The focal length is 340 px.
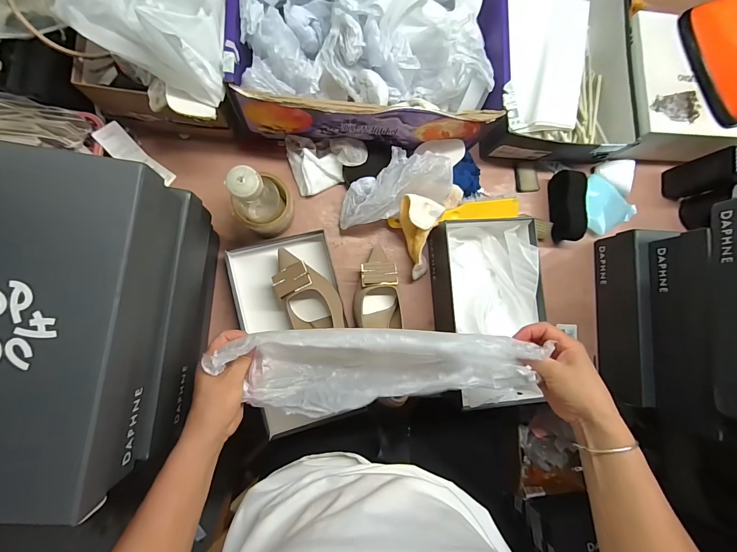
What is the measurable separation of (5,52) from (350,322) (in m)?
0.571

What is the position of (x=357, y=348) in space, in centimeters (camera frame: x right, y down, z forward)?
(-1.2, 8.1, 38.6)

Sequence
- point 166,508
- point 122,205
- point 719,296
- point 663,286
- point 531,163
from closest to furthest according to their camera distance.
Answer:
point 122,205, point 166,508, point 719,296, point 663,286, point 531,163

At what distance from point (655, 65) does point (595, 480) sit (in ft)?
2.202

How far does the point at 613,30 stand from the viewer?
63.1 cm

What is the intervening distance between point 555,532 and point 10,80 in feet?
4.365

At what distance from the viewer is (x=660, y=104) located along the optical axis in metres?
0.583

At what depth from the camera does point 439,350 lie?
390 mm

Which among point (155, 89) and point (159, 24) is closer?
point (159, 24)

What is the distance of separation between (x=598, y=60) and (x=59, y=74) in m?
0.890

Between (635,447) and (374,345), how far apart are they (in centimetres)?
28.8

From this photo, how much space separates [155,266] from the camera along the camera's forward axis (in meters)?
0.363

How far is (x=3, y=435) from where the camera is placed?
10.45 inches

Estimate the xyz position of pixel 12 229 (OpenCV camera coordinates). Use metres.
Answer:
(-0.290, -0.038, 0.279)

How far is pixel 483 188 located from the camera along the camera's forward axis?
0.640m

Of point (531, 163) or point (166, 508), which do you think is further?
point (531, 163)

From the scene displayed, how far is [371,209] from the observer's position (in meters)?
0.538

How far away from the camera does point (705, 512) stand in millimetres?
821

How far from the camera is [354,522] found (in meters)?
0.282

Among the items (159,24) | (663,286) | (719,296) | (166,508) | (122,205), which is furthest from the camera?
(663,286)

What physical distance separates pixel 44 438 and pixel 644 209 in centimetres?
95.4

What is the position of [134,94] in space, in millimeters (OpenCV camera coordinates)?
(-347, -270, 510)

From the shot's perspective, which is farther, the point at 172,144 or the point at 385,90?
the point at 172,144
